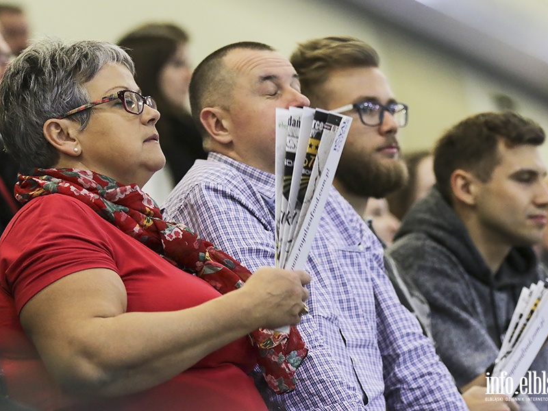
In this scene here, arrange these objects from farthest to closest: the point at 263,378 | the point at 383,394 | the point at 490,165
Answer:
the point at 490,165, the point at 383,394, the point at 263,378

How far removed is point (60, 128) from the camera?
3622 millimetres

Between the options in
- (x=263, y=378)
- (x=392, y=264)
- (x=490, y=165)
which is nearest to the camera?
(x=263, y=378)

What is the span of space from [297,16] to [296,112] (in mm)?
7447

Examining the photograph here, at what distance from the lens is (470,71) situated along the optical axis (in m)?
12.7

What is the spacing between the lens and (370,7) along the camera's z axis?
11.6 m

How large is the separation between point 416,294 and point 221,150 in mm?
1432

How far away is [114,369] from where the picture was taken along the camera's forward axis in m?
2.78

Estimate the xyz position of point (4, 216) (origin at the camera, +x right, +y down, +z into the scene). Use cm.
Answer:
(-79, 3, 516)

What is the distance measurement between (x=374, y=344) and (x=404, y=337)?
0.90ft

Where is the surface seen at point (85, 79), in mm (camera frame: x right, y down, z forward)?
(-393, -263, 3686)

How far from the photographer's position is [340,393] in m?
3.75

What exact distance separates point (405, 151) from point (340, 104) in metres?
4.66

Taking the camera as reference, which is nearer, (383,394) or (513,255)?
(383,394)

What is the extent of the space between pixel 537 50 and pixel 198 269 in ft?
30.5

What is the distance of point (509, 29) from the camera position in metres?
12.3

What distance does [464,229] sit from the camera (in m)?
6.46

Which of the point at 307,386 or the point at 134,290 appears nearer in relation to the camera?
the point at 134,290

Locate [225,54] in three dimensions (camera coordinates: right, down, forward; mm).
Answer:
(-134, -420, 4903)

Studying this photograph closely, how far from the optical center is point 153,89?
6.26 metres

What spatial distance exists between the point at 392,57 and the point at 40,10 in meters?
4.96

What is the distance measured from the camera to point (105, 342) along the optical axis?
9.03 ft
